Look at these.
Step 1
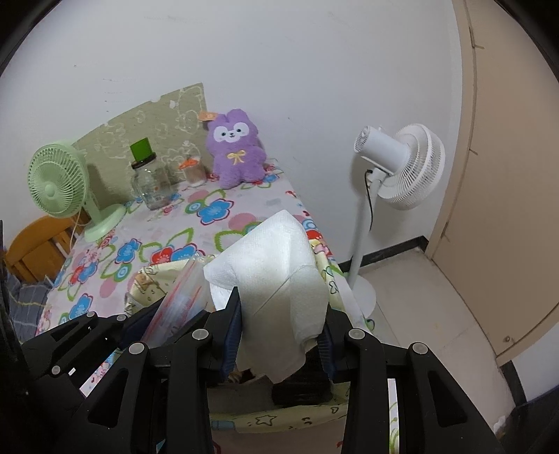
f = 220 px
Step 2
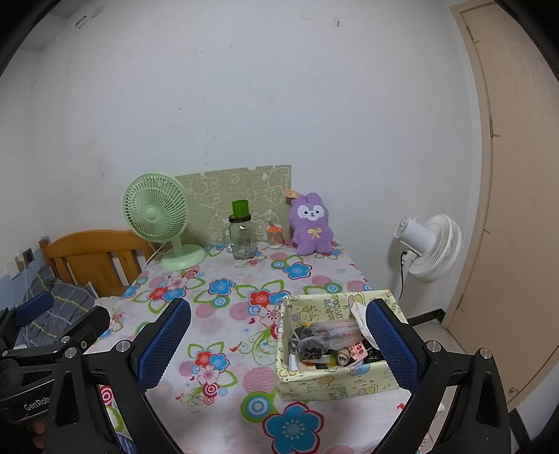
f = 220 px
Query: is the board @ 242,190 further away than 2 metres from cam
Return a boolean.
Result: false
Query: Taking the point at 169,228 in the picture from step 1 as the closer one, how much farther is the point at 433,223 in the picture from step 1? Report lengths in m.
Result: 0.580
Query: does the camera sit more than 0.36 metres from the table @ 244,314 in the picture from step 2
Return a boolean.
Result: true
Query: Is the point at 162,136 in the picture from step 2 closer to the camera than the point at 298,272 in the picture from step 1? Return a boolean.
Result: false
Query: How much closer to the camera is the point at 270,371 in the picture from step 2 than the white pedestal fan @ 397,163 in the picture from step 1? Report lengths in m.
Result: 0.207
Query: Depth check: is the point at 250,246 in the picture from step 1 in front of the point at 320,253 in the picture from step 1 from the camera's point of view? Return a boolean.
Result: true
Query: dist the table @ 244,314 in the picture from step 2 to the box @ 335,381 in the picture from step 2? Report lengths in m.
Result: 0.274
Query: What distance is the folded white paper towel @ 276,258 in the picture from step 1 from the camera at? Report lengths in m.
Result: 0.111
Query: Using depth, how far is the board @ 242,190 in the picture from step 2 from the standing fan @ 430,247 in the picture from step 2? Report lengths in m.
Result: 0.739
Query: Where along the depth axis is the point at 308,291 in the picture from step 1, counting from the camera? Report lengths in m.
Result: 0.092
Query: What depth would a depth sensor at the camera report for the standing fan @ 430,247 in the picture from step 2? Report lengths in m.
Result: 0.662
